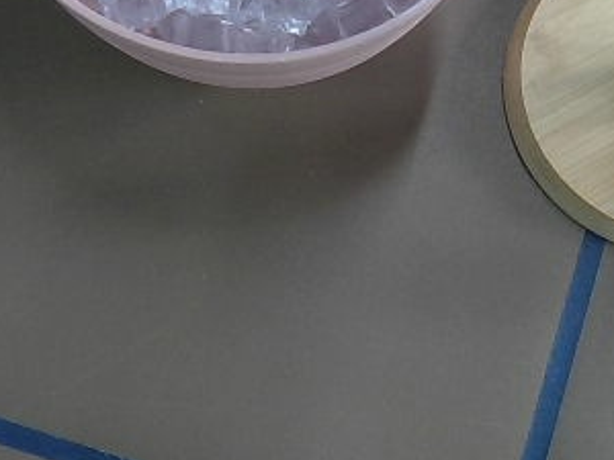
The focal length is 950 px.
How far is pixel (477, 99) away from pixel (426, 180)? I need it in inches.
Best guess: 1.8 in.
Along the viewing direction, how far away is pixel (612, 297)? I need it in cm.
It's about 40.5 cm away.
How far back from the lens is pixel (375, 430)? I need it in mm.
387 mm or so.
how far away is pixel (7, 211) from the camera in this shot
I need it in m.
Maybe 0.407 m.
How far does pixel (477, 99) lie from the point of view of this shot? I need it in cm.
I'd say 42.7 cm.
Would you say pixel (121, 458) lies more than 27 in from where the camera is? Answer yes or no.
No.
